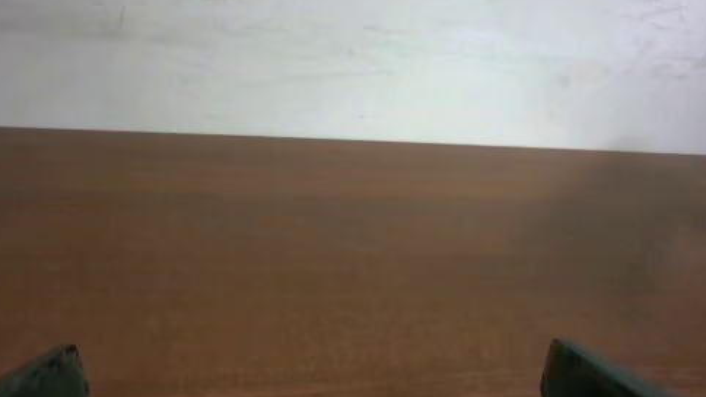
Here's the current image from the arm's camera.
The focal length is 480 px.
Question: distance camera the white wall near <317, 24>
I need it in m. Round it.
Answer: 0.57 m

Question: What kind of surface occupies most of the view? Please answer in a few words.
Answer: A brown, wood-like surface

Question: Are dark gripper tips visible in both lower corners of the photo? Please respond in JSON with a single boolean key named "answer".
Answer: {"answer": true}

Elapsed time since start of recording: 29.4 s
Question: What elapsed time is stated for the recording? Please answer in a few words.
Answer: 29.4 s

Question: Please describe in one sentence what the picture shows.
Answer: The picture shows a plain brown, wood-like surface with a pale, faintly marked area along the top and two dark gripper tips at the lower corners.

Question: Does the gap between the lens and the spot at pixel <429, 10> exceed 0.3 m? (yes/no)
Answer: yes

